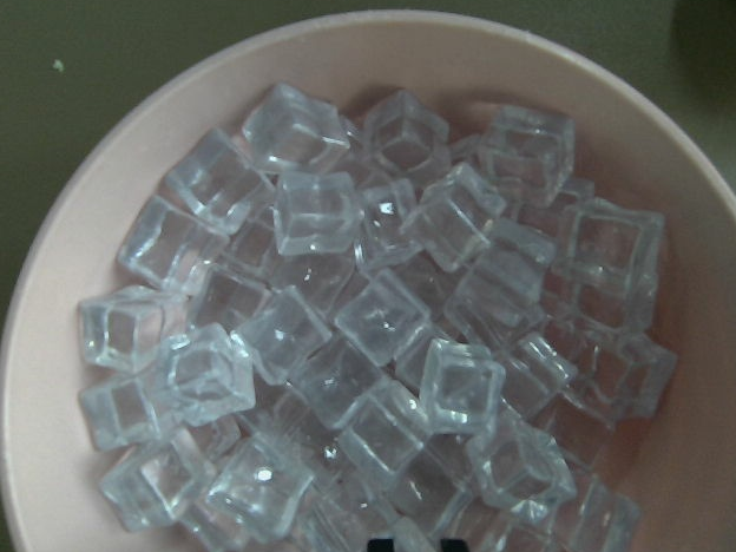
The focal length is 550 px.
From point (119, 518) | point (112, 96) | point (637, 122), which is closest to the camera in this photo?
point (637, 122)

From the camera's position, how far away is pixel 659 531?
162 millimetres

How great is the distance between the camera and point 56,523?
0.488ft

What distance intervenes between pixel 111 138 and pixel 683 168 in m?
0.15

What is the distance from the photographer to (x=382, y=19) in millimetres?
143

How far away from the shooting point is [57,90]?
0.26 metres

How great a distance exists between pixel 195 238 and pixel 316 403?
0.213ft

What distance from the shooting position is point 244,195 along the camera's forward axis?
172 millimetres

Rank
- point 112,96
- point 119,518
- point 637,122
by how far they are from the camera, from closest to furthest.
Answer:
point 637,122, point 119,518, point 112,96

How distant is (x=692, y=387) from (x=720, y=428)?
1.4 centimetres

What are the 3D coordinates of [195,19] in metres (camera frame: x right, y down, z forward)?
(-0.081, -0.121, 0.256)

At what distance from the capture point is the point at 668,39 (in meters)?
0.24

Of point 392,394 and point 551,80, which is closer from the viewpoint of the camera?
point 551,80

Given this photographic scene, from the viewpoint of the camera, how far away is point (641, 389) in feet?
0.56

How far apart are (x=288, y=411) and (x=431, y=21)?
0.12 m

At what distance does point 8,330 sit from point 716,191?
186 mm

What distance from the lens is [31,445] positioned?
0.15 metres

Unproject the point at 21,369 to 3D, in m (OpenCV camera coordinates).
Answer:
(-0.092, 0.025, 0.146)

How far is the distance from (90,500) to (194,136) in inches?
4.39

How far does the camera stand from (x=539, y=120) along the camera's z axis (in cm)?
16.1

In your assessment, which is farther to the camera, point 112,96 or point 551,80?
point 112,96

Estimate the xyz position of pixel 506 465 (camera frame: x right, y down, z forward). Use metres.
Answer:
(0.042, 0.058, 0.166)

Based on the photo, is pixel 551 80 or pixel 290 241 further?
pixel 290 241
